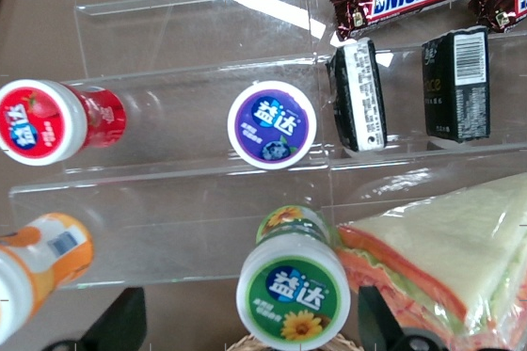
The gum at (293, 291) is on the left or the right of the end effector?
Going by the photo, right.
